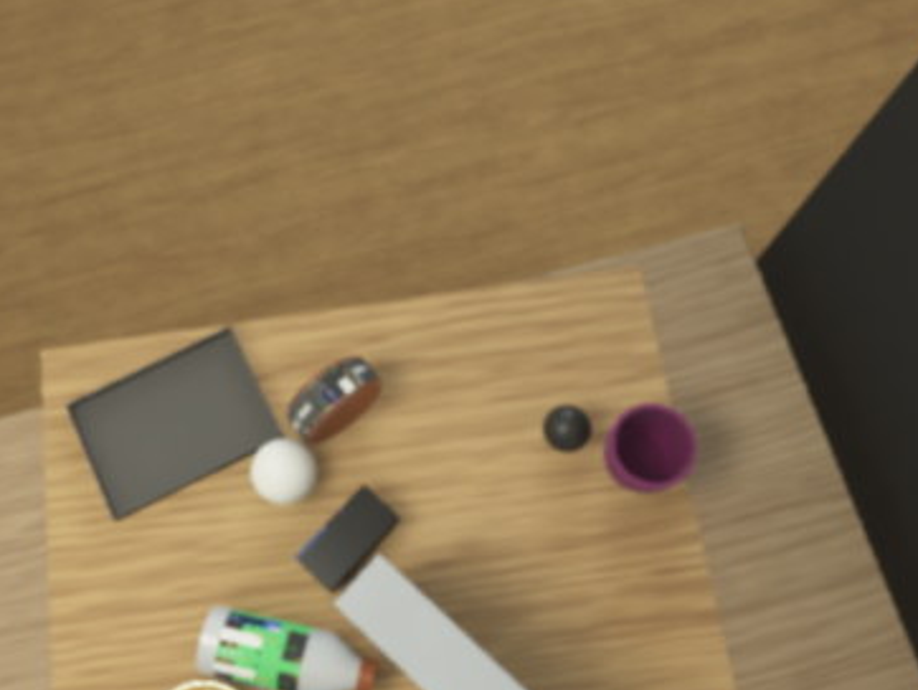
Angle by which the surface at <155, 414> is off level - 0 degrees
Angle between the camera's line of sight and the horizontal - 72 degrees
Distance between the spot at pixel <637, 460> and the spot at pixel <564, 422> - 3.1 inches
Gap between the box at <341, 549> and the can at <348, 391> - 2.2 inches
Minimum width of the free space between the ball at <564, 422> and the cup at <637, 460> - 0.6 inches
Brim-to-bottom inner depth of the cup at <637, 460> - 2.6 inches
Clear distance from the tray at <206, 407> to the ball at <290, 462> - 0.3 inches
